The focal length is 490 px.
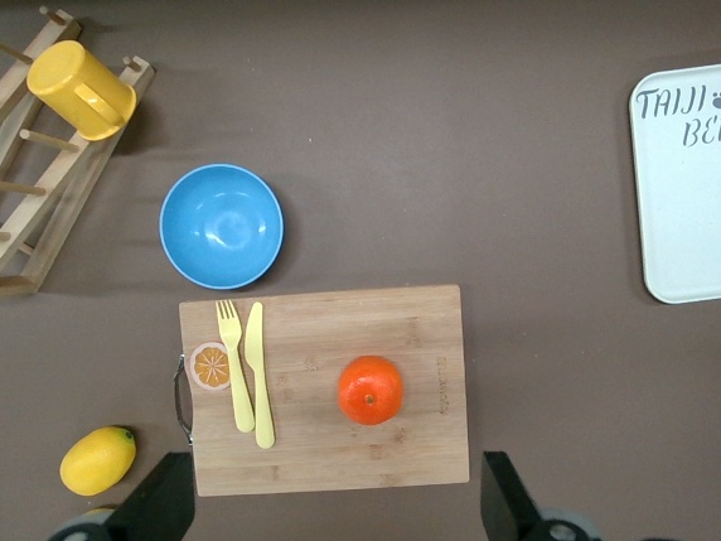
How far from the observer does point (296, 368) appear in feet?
1.882

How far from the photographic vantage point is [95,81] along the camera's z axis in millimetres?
478

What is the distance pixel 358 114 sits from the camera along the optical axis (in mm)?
572

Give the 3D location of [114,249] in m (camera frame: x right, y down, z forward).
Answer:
(-0.296, -0.025, 0.589)

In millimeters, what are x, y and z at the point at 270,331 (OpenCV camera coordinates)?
(-105, 71, 573)

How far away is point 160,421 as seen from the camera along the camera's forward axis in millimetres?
597

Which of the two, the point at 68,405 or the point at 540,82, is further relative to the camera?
the point at 68,405

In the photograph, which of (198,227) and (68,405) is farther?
(68,405)

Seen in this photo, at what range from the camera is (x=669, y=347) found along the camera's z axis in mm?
570

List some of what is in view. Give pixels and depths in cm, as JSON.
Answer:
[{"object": "bamboo cutting board", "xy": [328, 348], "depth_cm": 57.2}, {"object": "cream rectangular bear-print tray", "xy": [719, 222], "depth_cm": 56.0}]

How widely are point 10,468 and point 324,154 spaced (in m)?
0.548

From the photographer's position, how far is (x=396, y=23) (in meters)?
0.565

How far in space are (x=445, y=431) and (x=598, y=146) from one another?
378 millimetres

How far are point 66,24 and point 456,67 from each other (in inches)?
17.67

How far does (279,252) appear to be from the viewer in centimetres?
58.4

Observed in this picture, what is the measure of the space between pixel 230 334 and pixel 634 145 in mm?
518

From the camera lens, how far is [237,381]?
570 mm

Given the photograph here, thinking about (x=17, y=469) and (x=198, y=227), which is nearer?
(x=198, y=227)
